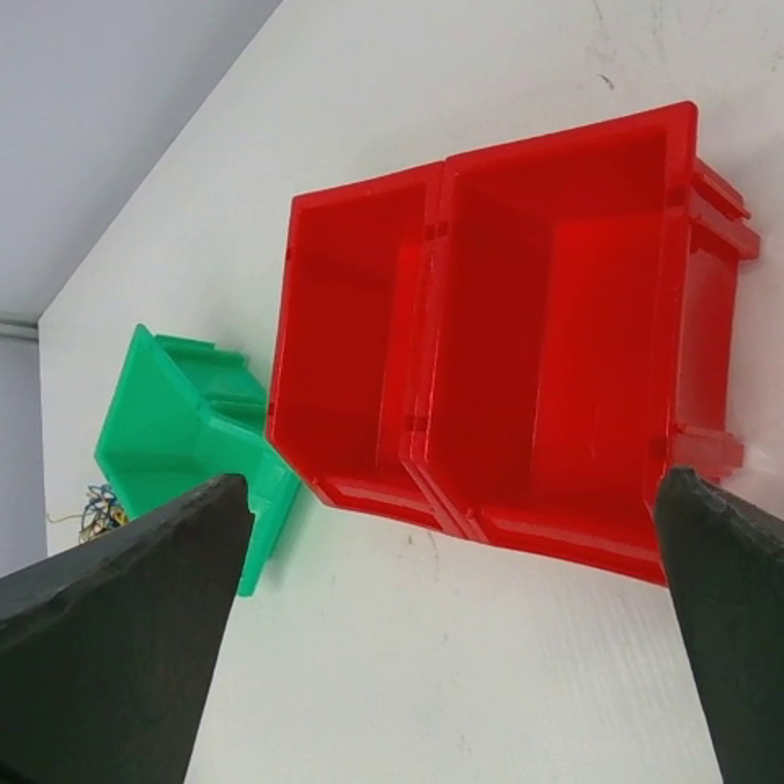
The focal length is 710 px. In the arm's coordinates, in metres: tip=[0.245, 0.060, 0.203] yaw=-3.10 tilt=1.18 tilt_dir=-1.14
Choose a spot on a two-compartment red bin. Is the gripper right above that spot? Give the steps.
Two-compartment red bin: at (500, 363)
Going straight down, the gripper lands at: (767, 492)
Error right in the picture ≈ -0.109 m
Error up in the picture ≈ 0.064 m
Picture right, in the arm's axes = (cos(yaw), sin(yaw)) = (cos(-3.10), sin(-3.10)) = (-0.999, -0.042)
Picture up, in the arm's axes = (-sin(yaw), cos(yaw)) = (0.042, -0.999)
Move = error right × picture right + error up × picture up = -0.109 × (-0.999, -0.042) + 0.064 × (0.042, -0.999) = (0.112, -0.059) m
Target = tip + move = (0.245, 0.060) + (0.112, -0.059) = (0.357, 0.001) m
Distance to move = √(0.112² + (-0.059)²) = 0.127 m
Lined up (within 0.02 m)? 0.127 ≥ 0.02, so no
